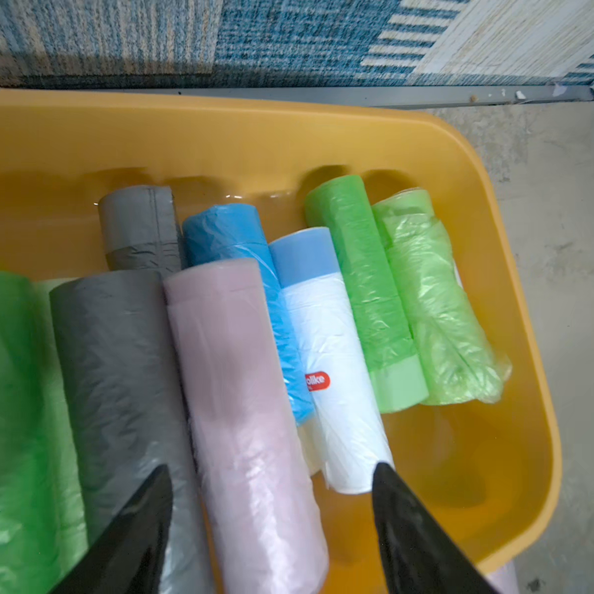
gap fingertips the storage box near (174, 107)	15.1 centimeters
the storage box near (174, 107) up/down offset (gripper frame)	up by 8.8 centimeters
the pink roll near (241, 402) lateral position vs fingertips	left by 1.3 centimeters
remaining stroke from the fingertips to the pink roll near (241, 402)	3.8 centimeters
